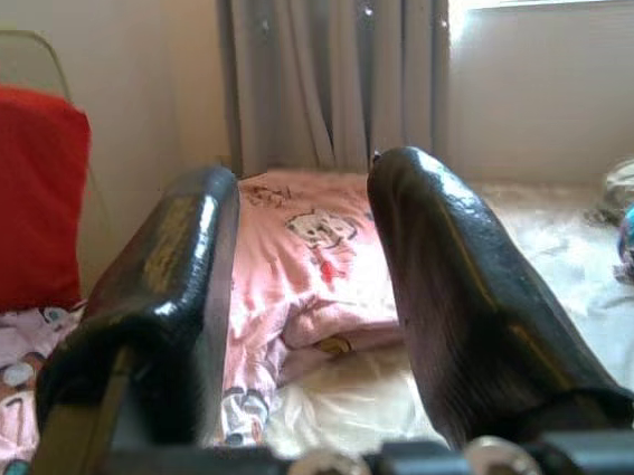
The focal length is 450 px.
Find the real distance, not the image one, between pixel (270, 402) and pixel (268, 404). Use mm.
6mm.
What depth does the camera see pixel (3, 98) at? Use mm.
717mm.
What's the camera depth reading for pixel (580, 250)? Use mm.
1011mm.
